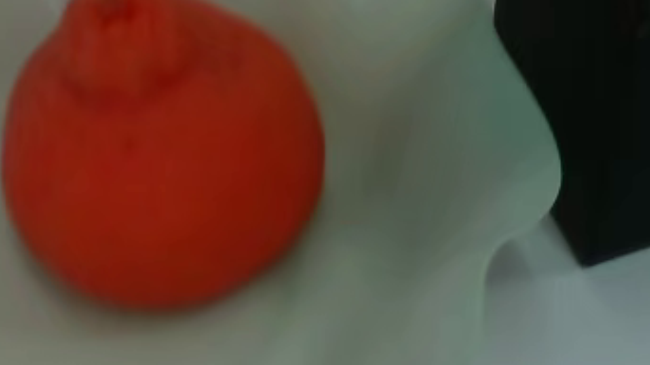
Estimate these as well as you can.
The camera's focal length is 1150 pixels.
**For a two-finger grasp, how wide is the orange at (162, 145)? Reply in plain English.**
Around 7.8 centimetres across.

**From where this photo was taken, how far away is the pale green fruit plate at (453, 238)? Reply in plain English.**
Its depth is about 28.4 centimetres.

